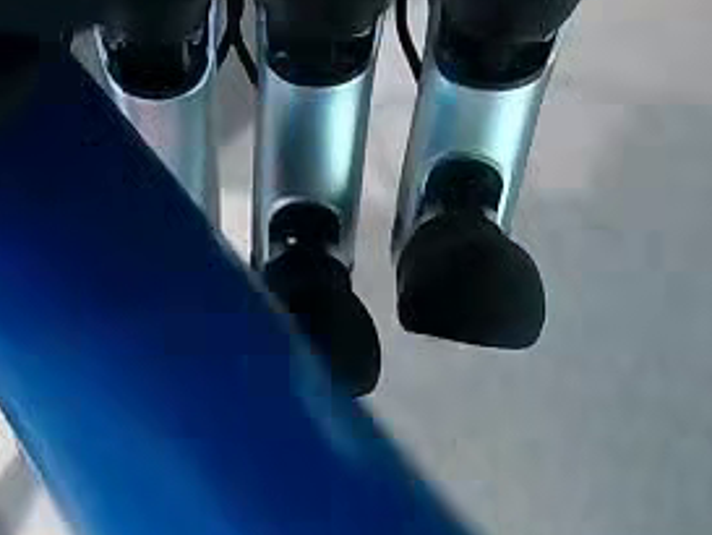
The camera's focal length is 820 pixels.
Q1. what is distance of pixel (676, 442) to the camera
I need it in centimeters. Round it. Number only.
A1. 42

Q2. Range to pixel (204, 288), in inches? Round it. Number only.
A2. 4

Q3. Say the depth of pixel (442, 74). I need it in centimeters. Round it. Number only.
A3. 14

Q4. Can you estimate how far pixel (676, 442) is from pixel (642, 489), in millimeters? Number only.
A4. 29

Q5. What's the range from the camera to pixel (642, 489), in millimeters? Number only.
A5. 405

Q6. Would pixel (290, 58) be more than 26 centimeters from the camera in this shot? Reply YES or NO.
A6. NO

